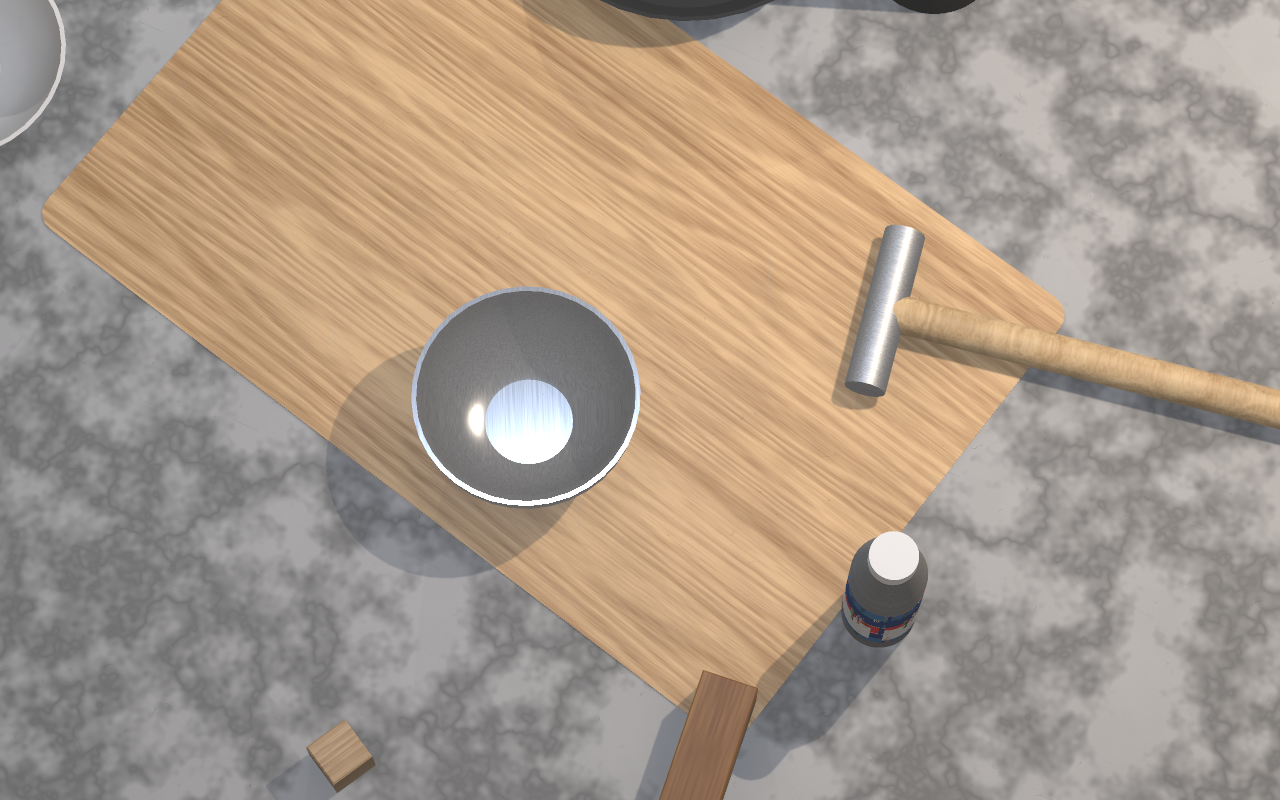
Input: From where this photo was taken, how far away is the bottle at x=884, y=590?
Options: 0.52 m | 1.04 m | 2.09 m
Output: 2.09 m
Input: For this image, determine the depth of the hammer at x=1025, y=345.
Options: 1.44 m | 5.35 m | 3.45 m | 2.23 m
Output: 2.23 m
Input: Length of the straight line joining the bowl at x=526, y=397 and the hammer at x=1025, y=345?
Options: 1.20 m | 0.62 m | 0.32 m
Output: 0.32 m
